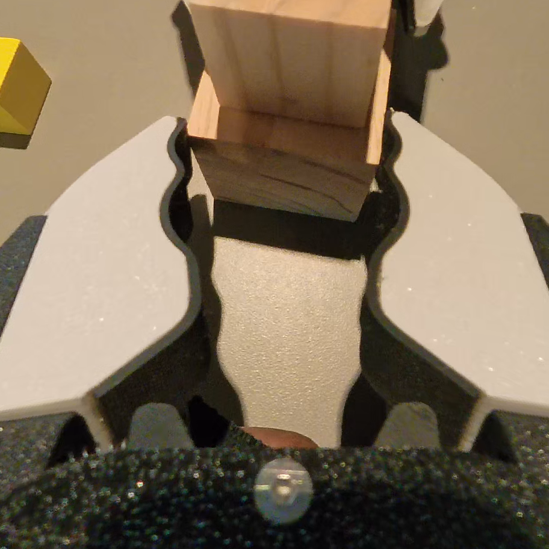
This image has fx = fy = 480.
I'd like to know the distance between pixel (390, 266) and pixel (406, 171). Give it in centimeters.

2.9 cm or so.

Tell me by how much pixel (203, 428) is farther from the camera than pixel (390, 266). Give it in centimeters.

Looks like 7.2 cm.

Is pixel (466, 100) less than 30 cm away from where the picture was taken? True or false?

true

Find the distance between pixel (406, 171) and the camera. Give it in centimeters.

Maybe 10.2 cm.

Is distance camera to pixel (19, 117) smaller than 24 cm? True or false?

true

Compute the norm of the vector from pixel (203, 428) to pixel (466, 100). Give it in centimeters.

~14.5 cm

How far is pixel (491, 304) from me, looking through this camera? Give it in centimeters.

Depth: 7.8 cm.

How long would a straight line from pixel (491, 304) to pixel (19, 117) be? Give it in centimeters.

My estimate is 16.5 cm.

